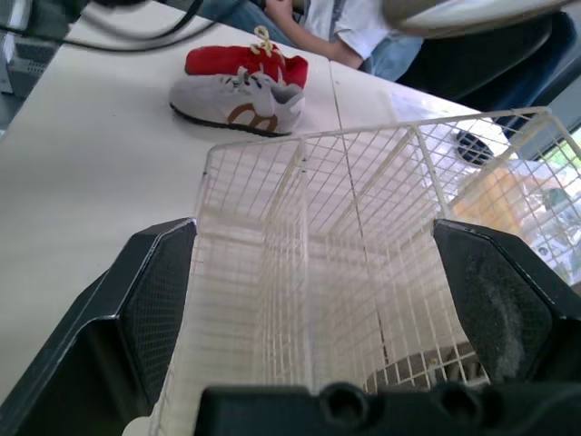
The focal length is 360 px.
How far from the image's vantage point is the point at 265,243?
1.100ft

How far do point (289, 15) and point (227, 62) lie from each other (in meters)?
0.496

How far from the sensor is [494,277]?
7.2cm

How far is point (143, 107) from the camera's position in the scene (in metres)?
0.393

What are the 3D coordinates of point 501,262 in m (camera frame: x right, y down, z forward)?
(0.042, 0.009, 0.070)

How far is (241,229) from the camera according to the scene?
0.340m

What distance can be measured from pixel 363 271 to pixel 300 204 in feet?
0.516

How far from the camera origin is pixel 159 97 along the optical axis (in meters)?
0.410

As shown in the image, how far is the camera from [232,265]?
0.315 meters

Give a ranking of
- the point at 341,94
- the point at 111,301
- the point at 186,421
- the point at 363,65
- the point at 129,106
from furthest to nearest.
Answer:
the point at 363,65, the point at 341,94, the point at 129,106, the point at 186,421, the point at 111,301

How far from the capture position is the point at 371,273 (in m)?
0.350

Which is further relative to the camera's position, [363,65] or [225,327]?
[363,65]

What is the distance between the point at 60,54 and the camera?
39.7 cm

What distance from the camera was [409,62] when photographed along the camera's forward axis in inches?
34.38

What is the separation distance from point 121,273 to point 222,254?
256 mm

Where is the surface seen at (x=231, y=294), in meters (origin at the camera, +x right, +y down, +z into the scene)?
(-0.051, 0.064, 0.298)

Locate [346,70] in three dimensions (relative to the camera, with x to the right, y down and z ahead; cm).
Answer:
(9.6, -26.1, 62.4)

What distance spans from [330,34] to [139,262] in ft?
2.881

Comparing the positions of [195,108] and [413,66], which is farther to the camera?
[413,66]

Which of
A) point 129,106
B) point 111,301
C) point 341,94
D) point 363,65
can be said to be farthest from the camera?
point 363,65

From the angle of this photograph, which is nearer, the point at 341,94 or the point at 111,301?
the point at 111,301

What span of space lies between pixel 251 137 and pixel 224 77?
0.073 metres

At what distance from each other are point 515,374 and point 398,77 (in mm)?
924
